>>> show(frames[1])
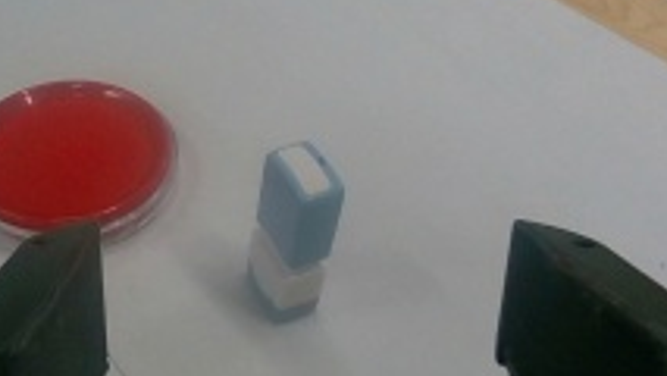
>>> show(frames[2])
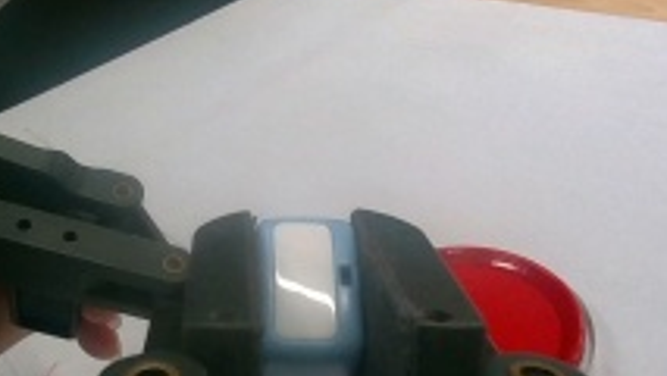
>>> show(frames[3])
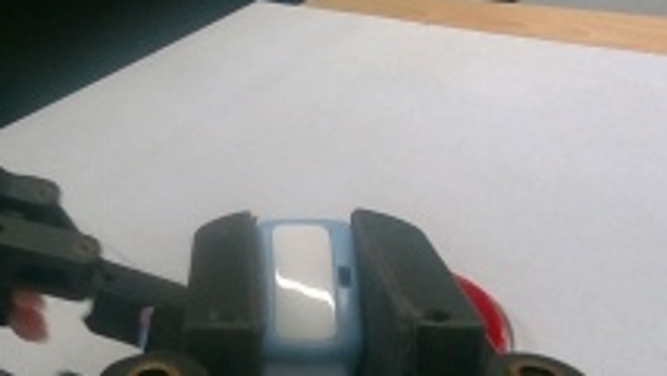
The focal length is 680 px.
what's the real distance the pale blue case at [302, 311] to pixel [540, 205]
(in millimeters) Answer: My estimate is 246 millimetres.
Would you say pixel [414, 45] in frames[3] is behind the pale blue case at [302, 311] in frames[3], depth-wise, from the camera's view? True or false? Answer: True
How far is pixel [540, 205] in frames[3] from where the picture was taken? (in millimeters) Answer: About 316 millimetres from the camera.
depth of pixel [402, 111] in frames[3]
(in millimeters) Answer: Looks like 416 millimetres.
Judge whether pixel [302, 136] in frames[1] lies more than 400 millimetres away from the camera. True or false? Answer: False
